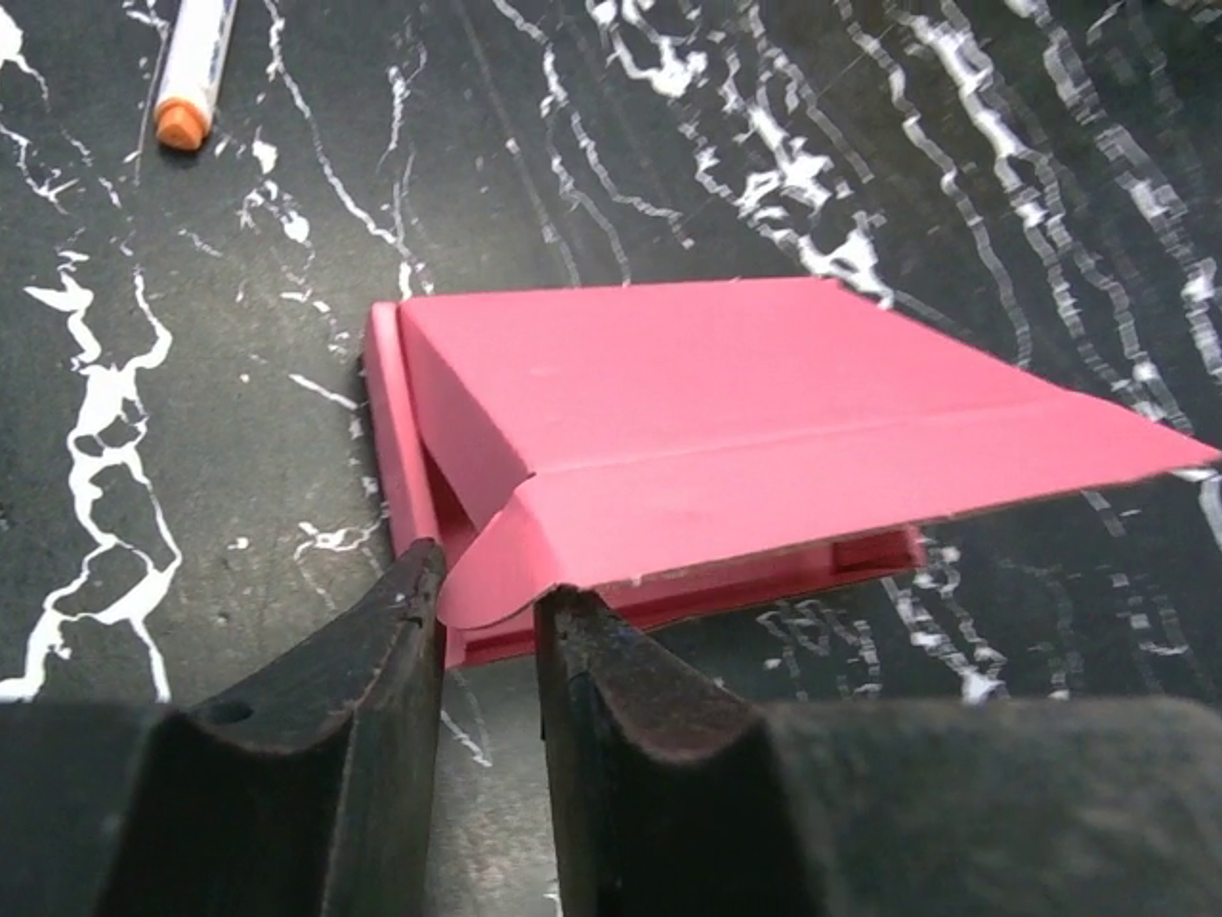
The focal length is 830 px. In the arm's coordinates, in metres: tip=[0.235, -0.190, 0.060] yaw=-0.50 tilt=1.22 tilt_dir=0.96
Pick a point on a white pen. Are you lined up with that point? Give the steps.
White pen: pixel (197, 48)
Spot straight below the gripper: (487, 564)
Offset right in the picture ≈ -0.066 m
Offset up in the picture ≈ 0.134 m
Picture right, in the arm's axes = (cos(yaw), sin(yaw)) = (cos(-0.50), sin(-0.50)) = (0.878, -0.479)
Picture up, in the arm's axes = (-sin(yaw), cos(yaw)) = (0.479, 0.878)
Move = offset right × picture right + offset up × picture up = -0.066 × (0.878, -0.479) + 0.134 × (0.479, 0.878) = (0.006, 0.149) m
New position = tip + move = (0.235, -0.190) + (0.006, 0.149) = (0.241, -0.041) m
Distance to move = √(0.006² + 0.149²) = 0.149 m
Lined up (within 0.02 m)? 0.149 ≥ 0.02, so no
